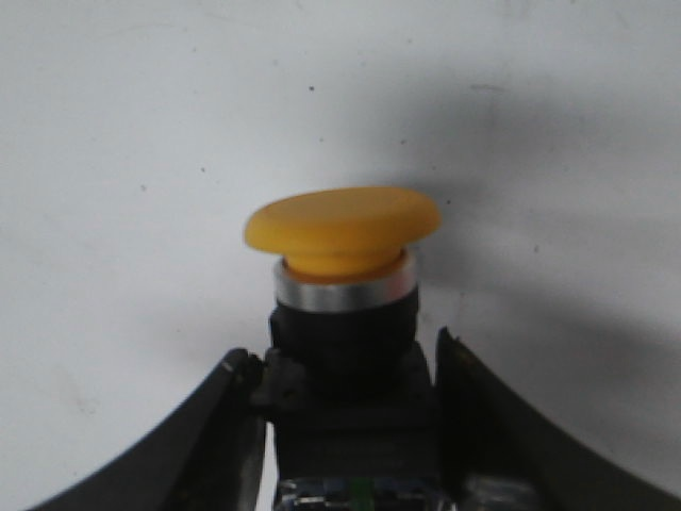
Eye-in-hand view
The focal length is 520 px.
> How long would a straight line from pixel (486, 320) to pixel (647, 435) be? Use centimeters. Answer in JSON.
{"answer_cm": 6.0}
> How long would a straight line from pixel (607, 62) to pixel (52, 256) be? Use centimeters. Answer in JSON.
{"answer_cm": 18.8}
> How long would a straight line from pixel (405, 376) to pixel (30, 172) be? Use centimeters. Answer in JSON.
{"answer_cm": 15.4}
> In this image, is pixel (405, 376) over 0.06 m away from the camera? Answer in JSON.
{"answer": true}
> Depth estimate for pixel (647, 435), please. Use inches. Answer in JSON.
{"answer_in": 6.4}
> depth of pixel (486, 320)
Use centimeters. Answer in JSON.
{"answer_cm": 16.6}
